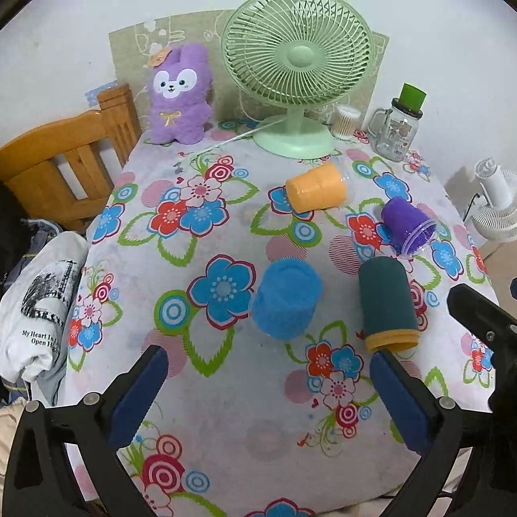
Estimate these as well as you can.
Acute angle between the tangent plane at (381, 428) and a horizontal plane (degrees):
0°
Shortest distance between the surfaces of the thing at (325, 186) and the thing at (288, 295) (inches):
5 inches
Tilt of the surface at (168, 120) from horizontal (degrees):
80°
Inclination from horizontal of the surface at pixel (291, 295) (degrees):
3°
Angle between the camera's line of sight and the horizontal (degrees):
58°
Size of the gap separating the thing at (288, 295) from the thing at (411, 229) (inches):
7 inches
